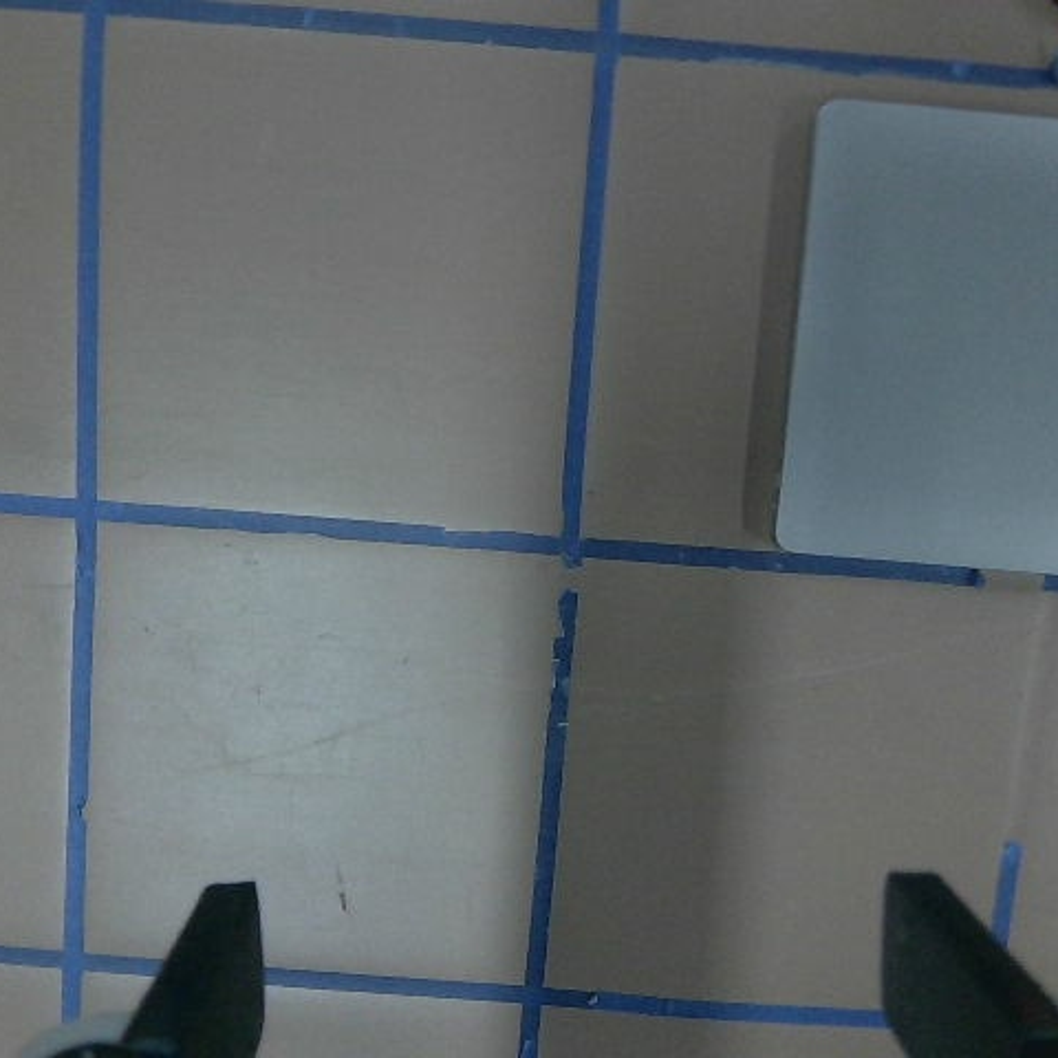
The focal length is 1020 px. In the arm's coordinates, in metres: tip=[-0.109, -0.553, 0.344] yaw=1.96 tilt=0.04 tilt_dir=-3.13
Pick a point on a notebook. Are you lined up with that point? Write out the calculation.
Notebook: at (988, 380)
Where the gripper would land: (507, 590)
Offset right in the image ≈ 0.234 m
Offset up in the image ≈ 0.099 m
Image right, in the arm's axes = (cos(yaw), sin(yaw)) = (cos(1.96), sin(1.96)) = (-0.379, 0.925)
Image up, in the arm's axes = (-sin(yaw), cos(yaw)) = (-0.925, -0.379)
Move = offset right × image right + offset up × image up = 0.234 × (-0.379, 0.925) + 0.099 × (-0.925, -0.379) = (-0.180, 0.179) m
Target = tip + move = (-0.109, -0.553) + (-0.180, 0.179) = (-0.289, -0.374) m
Distance to move = √((-0.180)² + 0.179²) = 0.254 m
Lined up (within 0.02 m)? 0.254 ≥ 0.02, so no
